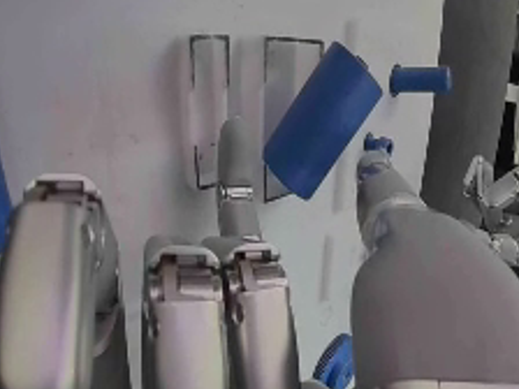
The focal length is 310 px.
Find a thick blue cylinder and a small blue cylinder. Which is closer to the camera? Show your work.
Thick blue cylinder: pixel (404, 79), depth: about 21.9 cm
Small blue cylinder: pixel (341, 91), depth: about 13.4 cm
Comparison: 13.4 < 21.9
Answer: small blue cylinder
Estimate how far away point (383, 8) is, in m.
0.209
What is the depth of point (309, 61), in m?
0.174
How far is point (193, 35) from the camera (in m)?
0.116
